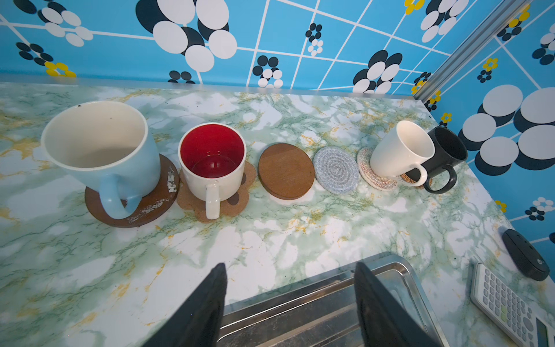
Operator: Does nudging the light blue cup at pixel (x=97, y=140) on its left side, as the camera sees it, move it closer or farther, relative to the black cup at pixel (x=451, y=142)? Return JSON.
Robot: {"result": "closer"}
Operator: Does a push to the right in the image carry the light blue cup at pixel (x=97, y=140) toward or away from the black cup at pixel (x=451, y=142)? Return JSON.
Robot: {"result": "toward"}
